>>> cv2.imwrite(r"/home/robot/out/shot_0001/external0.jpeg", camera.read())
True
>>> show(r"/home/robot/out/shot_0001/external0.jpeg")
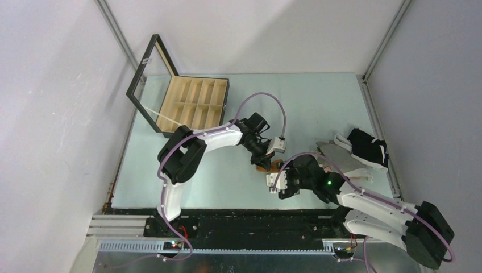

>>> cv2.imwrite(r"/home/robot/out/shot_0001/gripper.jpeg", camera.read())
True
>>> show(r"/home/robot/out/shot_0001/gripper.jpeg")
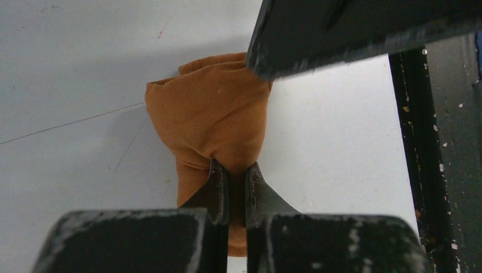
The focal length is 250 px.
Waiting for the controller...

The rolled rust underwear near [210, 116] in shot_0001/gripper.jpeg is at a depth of 122 mm.
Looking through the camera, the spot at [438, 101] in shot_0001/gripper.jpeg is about 212 mm away.
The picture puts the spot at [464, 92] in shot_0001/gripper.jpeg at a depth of 218 mm.
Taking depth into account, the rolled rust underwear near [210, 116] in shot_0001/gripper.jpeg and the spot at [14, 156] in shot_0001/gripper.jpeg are 118 mm apart.
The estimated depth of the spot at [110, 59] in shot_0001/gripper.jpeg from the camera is 149 mm.
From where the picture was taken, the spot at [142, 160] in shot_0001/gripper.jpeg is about 156 mm away.
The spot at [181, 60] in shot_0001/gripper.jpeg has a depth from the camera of 159 mm.
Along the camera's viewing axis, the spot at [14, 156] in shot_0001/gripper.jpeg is 139 mm out.
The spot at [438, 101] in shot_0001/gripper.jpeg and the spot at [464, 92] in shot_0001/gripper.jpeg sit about 31 mm from each other.
